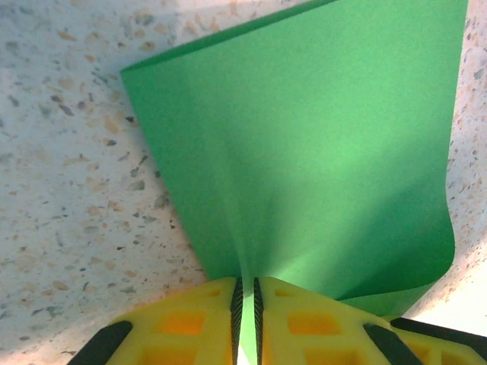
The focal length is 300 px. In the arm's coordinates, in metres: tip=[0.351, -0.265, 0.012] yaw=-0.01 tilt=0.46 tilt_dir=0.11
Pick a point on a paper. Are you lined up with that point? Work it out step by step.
Paper: pixel (304, 137)
Spot straight below the gripper: (246, 289)
Gap right in the image ≈ 0.016 m
Gap up in the image ≈ 0.048 m
Image right, in the arm's axes = (cos(yaw), sin(yaw)) = (cos(-0.01), sin(-0.01)) = (1.000, -0.010)
Image up, in the arm's axes = (-sin(yaw), cos(yaw)) = (0.010, 1.000)
Move = gap right · image right + gap up · image up = 0.016 · (1.000, -0.010) + 0.048 · (0.010, 1.000) = (0.016, 0.048) m
Target = tip + move = (0.351, -0.265) + (0.016, 0.048) = (0.367, -0.217) m
Length of the move = √(0.016² + 0.048²) = 0.051 m
Lined up (within 0.02 m)? 0.051 ≥ 0.02, so no
